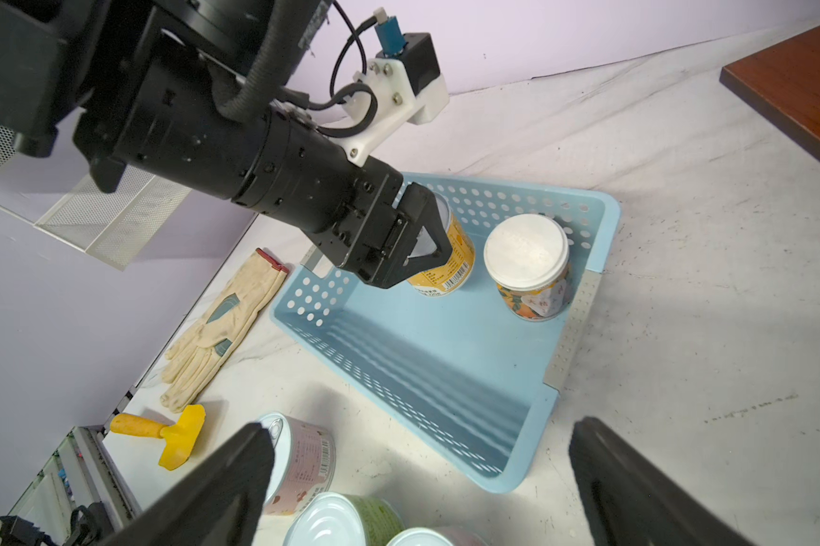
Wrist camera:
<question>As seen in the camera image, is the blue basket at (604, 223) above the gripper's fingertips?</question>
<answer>Yes</answer>
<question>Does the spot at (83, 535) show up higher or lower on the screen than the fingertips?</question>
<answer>Lower</answer>
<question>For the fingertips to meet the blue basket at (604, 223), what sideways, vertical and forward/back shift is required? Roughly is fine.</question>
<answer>Right 13 cm; up 0 cm; forward 16 cm</answer>
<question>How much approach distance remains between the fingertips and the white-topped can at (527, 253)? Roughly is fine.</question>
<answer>About 17 cm</answer>
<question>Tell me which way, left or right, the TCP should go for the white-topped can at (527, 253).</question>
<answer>Right</answer>
